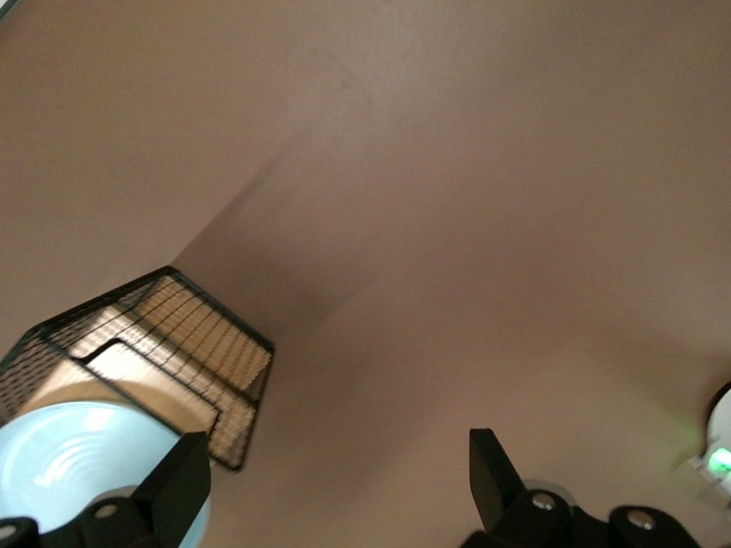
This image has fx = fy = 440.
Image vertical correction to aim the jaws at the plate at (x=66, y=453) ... down
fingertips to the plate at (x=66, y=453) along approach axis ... 18.5 cm
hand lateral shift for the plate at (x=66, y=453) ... left: 23.4 cm
